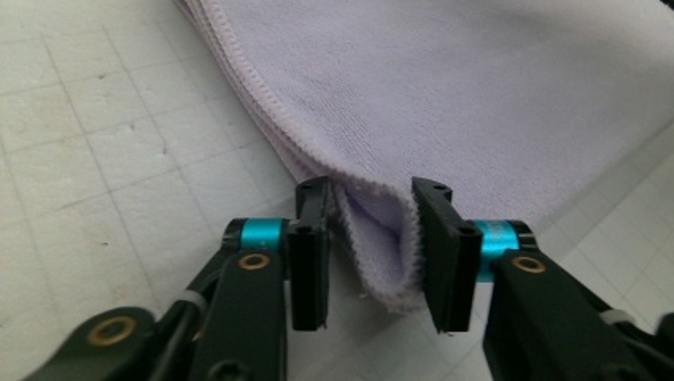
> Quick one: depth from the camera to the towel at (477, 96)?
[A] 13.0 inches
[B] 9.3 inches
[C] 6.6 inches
C
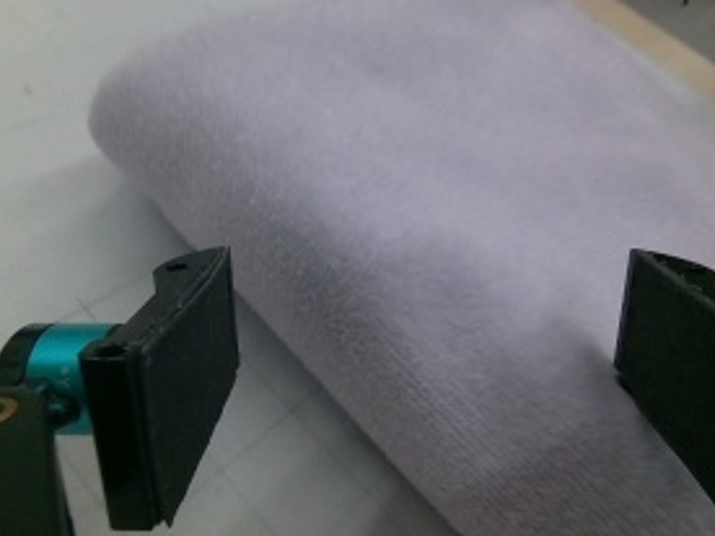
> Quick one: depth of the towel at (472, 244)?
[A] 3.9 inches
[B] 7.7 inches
A
